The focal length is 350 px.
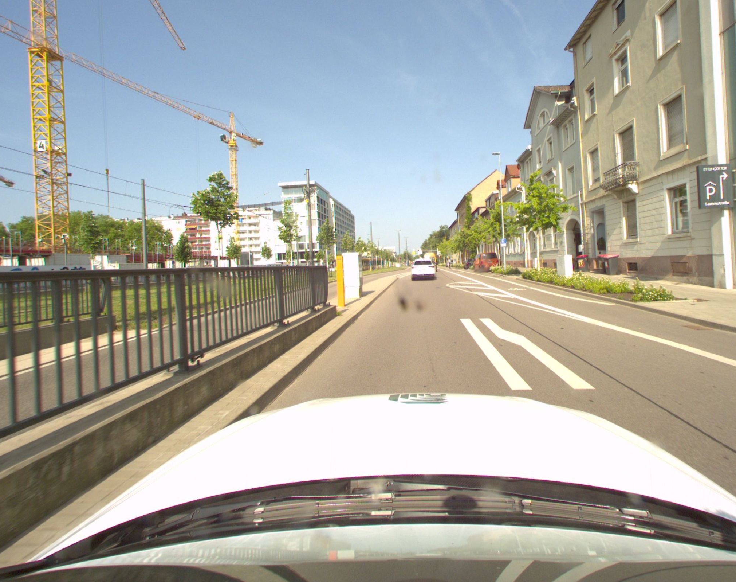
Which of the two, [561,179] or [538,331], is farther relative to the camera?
[561,179]

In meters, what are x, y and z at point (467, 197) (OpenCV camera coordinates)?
(21.01, -19.22, 70.56)

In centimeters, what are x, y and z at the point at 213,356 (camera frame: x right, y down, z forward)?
(-172, 72, 437)

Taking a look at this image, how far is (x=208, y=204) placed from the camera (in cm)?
1675

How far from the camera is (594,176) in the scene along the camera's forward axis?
19.9 meters

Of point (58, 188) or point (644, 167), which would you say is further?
point (58, 188)

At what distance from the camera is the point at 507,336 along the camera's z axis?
6.93 m

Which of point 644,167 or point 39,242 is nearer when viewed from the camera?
point 644,167

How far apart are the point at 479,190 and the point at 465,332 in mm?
69794

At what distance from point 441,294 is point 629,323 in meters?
8.32

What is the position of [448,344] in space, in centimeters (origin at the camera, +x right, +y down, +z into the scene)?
(152, 97, 653)

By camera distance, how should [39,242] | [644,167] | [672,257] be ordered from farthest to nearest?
[39,242], [644,167], [672,257]

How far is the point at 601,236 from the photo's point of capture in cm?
2063

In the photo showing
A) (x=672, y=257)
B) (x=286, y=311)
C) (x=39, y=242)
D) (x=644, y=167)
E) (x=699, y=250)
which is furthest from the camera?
(x=39, y=242)

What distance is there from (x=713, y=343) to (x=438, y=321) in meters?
5.40

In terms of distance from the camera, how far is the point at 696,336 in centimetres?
624

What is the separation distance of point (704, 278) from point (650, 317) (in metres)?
7.15

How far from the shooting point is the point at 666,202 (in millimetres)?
13704

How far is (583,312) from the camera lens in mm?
9330

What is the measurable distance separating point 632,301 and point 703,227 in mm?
5524

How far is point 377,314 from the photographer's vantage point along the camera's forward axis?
34.5 feet

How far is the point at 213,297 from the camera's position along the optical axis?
4.32 m

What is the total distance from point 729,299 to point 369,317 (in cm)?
1088
